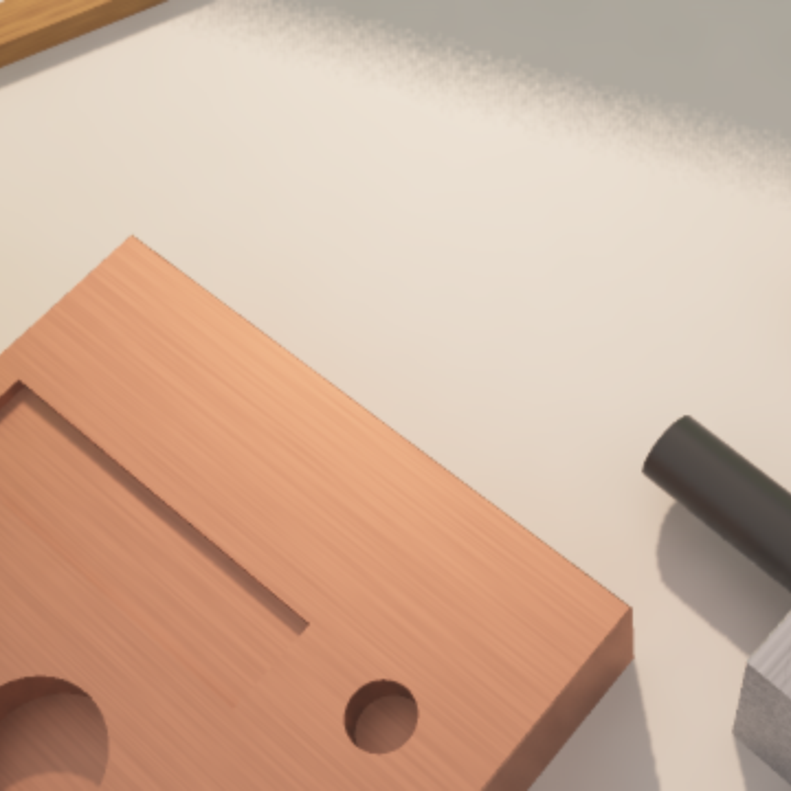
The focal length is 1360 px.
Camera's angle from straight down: 30°
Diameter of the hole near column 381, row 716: 16 mm
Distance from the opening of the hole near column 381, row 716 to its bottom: 13 mm
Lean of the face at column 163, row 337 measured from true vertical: 90°
